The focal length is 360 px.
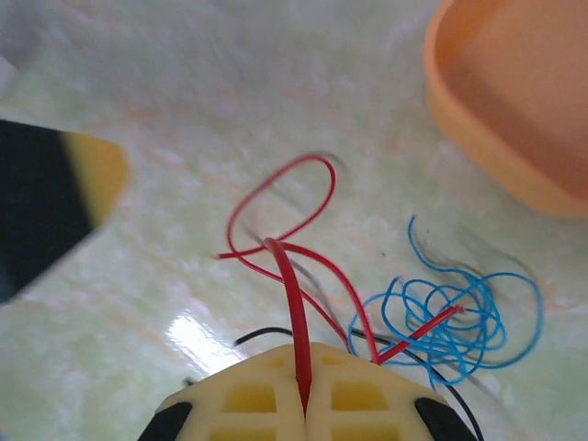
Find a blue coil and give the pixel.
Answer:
[459,317]

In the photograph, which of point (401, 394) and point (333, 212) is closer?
point (401, 394)

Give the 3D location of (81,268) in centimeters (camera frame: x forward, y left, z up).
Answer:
(29.5, 17.9, -4.0)

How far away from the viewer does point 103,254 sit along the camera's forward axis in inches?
11.52

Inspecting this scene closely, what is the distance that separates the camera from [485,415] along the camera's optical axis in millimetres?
237

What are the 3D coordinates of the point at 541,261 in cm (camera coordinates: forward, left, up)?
(23.9, -16.5, -2.7)

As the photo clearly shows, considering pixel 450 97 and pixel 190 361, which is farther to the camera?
pixel 190 361

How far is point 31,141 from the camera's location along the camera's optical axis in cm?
10.7

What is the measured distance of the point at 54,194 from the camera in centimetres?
11.4

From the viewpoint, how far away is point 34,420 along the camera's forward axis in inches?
11.41

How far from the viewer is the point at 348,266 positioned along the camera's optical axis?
260mm

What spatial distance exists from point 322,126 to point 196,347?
0.639 ft

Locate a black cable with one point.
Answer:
[270,329]

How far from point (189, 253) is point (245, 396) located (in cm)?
22.1

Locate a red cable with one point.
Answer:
[292, 295]

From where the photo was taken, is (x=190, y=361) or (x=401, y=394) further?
(x=190, y=361)

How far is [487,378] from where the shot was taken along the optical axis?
238 mm

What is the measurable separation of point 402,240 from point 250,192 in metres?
0.119

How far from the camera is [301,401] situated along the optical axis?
64 mm

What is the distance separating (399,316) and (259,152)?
0.159 meters
